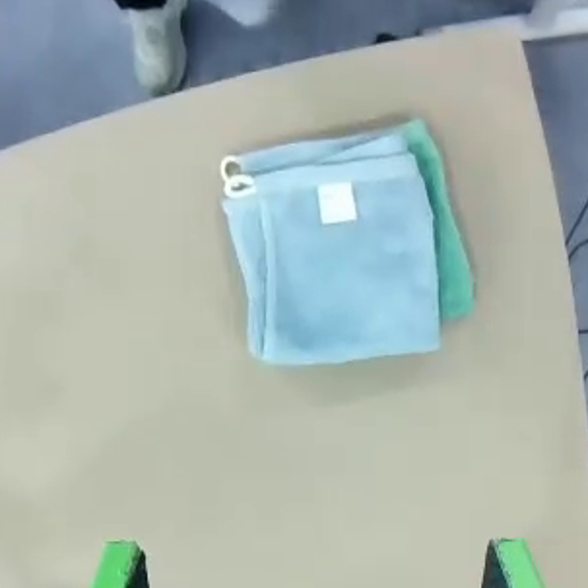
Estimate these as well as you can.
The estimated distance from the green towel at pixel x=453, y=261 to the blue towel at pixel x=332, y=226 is 4.4 inches.
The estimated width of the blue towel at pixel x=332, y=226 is 6.9 inches.
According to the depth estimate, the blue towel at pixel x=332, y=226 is 24.2 inches from the camera.
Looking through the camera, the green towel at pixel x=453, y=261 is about 23.5 inches away.
